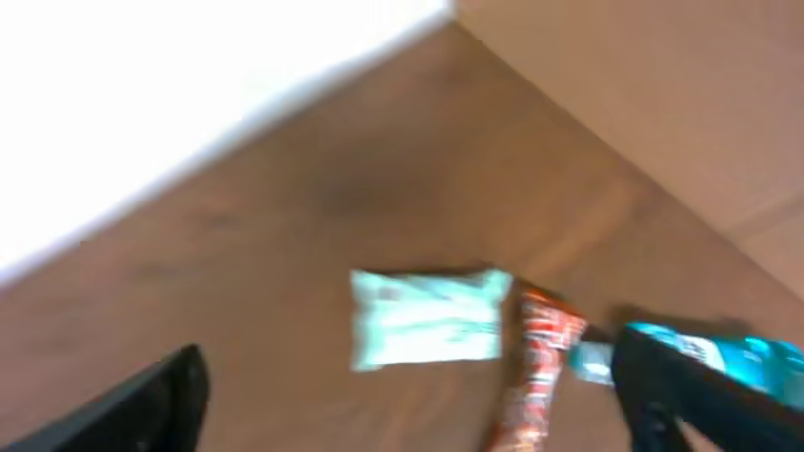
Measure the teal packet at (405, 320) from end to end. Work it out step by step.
True span ≈ 13.0 cm
Opposite edges: (355, 321), (499, 320)
Apparent span = √((499 − 355)² + (321 − 320)²) = 144 px
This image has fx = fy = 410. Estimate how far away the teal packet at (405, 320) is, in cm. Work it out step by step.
Depth = focal length × true span / apparent span = 410 × 13.0 / 144 = 37.0 cm
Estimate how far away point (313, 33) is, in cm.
38.4
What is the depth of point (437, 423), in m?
0.33
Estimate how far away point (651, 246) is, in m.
0.40
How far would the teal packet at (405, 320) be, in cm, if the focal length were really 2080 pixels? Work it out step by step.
Depth = focal length × true span / apparent span = 2080 × 13.0 / 144 = 187.8 cm
